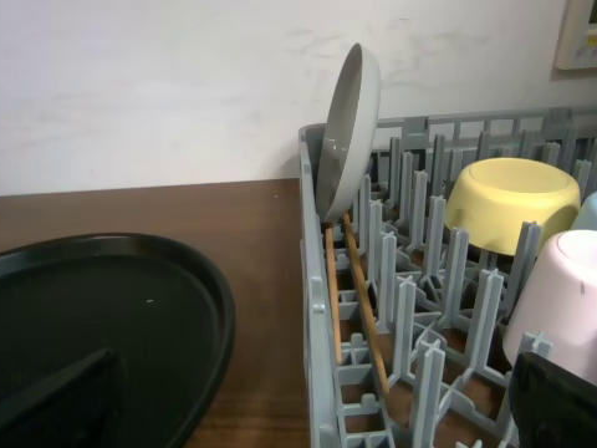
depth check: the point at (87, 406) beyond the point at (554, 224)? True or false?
false
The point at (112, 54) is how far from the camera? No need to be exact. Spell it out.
fifty-five centimetres
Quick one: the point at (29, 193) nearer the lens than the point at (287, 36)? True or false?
false
